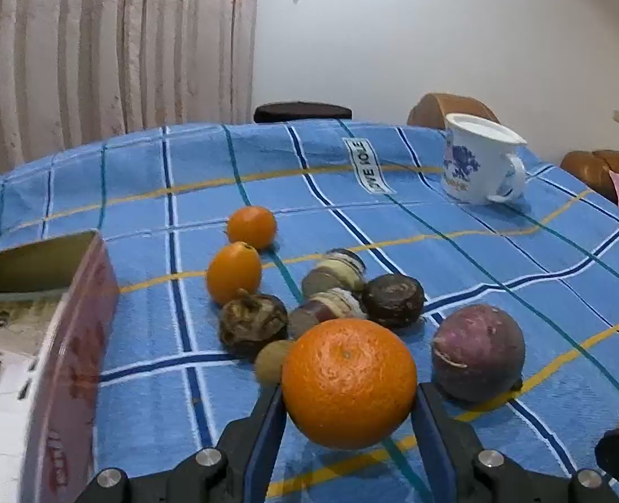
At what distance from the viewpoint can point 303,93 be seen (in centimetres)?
245.3

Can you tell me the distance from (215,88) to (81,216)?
6.415ft

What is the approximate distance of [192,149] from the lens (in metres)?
0.375

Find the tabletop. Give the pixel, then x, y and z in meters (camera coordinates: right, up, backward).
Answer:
[596, 297], at (0.263, -0.033, -0.236)

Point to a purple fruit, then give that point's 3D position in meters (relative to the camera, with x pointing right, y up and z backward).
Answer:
(478, 354), at (0.075, -0.044, -0.135)

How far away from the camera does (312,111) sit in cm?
202.4

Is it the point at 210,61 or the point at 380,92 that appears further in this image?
the point at 380,92

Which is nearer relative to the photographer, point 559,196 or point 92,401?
point 92,401

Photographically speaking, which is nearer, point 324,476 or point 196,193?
point 324,476

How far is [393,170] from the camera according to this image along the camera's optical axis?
0.428 metres

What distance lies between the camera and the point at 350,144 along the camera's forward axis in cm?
41.6

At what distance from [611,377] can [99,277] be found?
1.113 feet

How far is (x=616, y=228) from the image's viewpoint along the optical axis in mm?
280

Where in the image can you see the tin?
(5, 365)

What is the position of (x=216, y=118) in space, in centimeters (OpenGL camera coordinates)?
(-61.6, 87.9, -209.6)

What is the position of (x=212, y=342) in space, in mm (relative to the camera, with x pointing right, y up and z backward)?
(-55, -50, -184)

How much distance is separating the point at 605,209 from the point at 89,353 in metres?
0.516

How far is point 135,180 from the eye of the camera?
353 millimetres

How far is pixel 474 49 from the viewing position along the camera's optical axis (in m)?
2.002

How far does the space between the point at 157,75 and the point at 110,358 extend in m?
1.703
